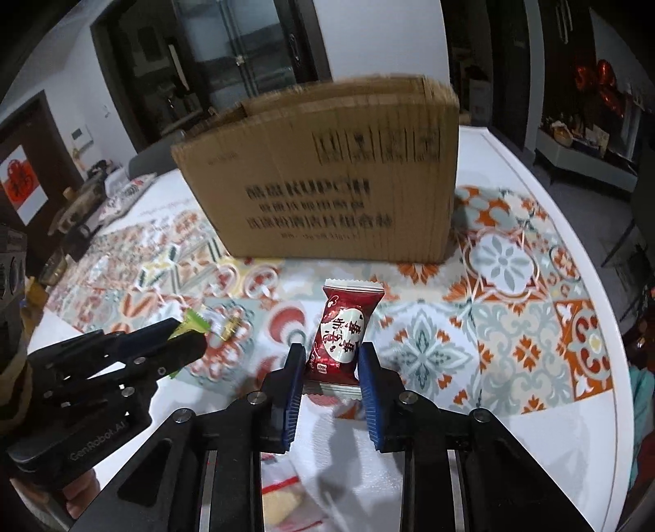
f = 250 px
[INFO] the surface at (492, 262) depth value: 21.2 centimeters.
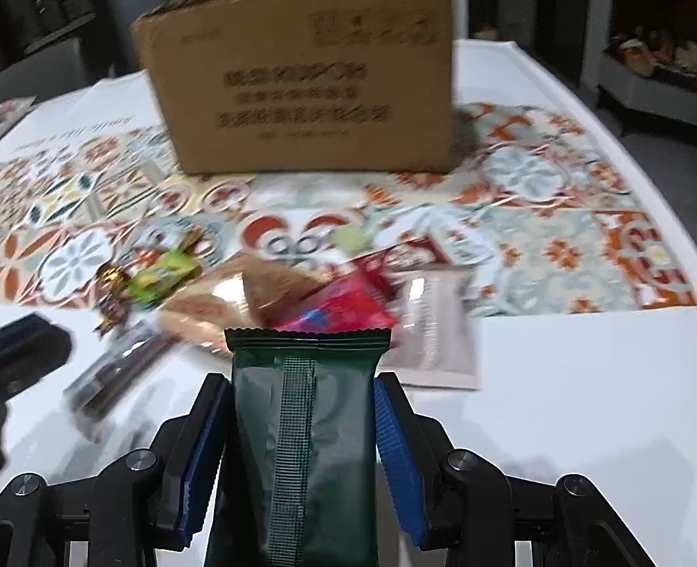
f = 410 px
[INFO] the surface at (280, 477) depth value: 10.2 centimeters.
